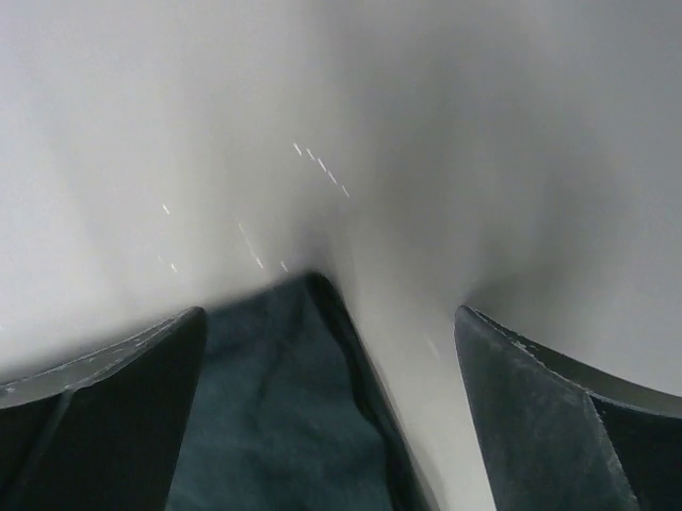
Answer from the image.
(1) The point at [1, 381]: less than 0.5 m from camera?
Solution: yes
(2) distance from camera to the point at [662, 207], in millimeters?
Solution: approx. 122 mm
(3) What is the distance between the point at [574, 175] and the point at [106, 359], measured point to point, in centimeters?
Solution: approx. 14.0 cm
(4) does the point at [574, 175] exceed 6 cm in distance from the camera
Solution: yes
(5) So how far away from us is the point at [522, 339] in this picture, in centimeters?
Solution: approx. 11.2 cm
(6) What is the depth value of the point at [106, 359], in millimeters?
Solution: approx. 94 mm
